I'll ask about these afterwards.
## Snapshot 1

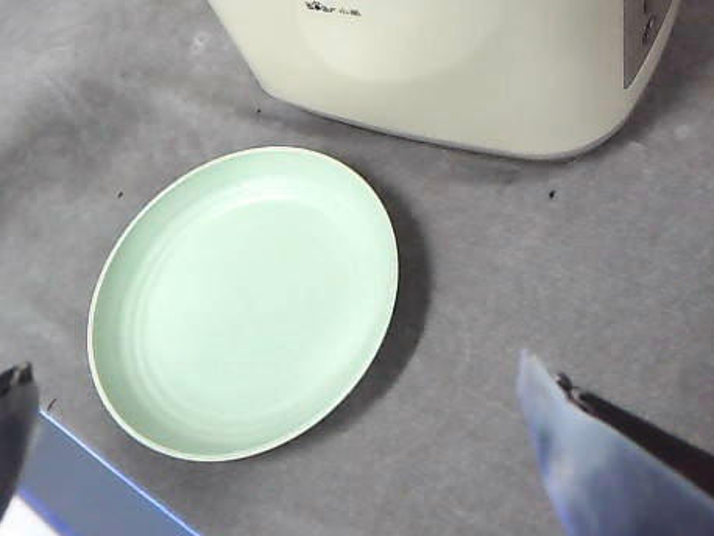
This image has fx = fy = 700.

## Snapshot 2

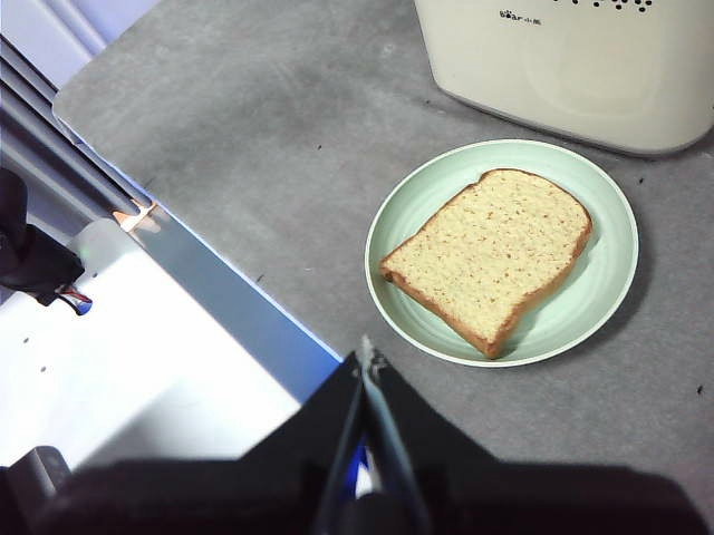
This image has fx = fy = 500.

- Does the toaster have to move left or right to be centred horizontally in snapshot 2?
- left
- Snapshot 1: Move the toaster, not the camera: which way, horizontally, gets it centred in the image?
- left
